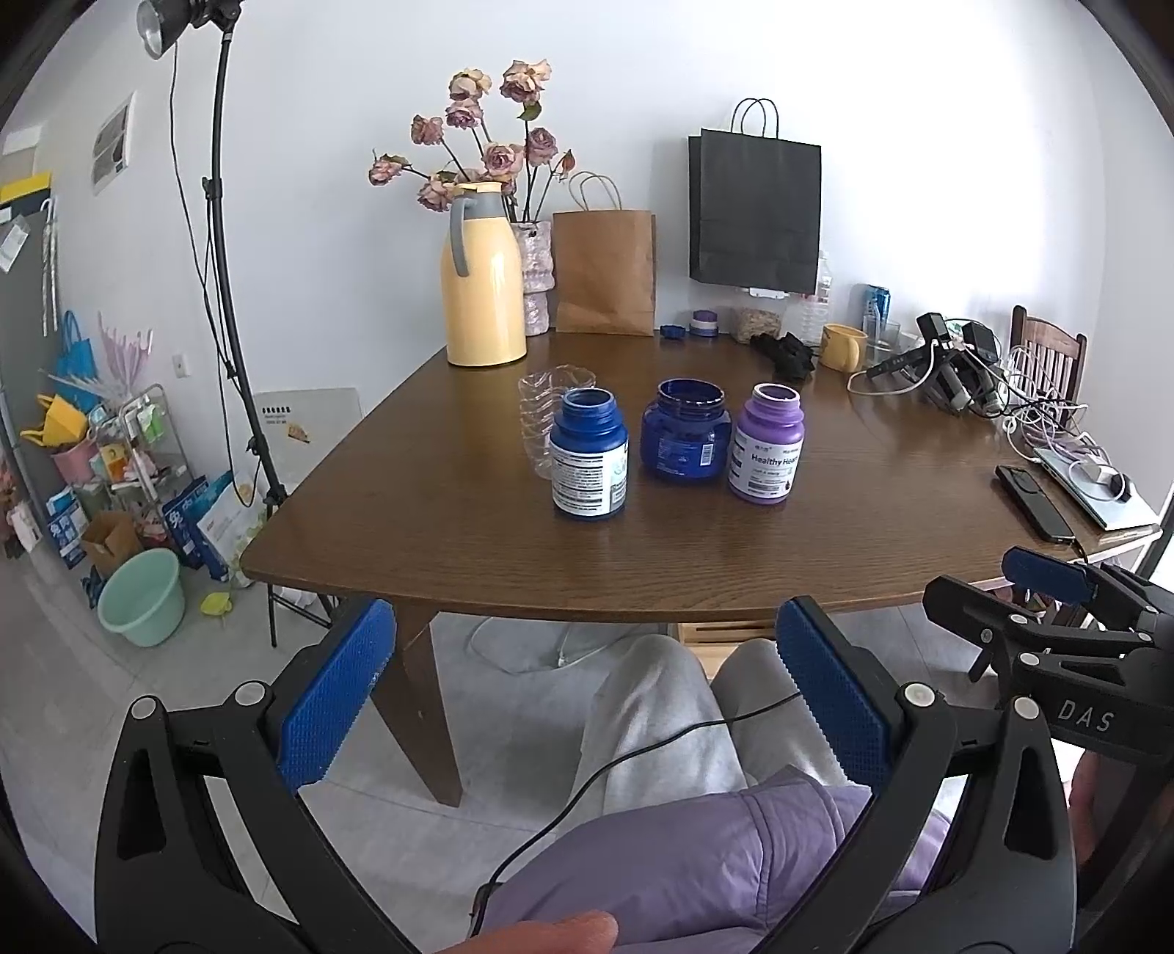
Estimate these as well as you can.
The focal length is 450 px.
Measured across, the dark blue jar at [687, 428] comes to 0.079 m.
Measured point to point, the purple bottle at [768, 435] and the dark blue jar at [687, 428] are 0.071 m apart.
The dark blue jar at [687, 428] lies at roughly 0.384 m from the camera.
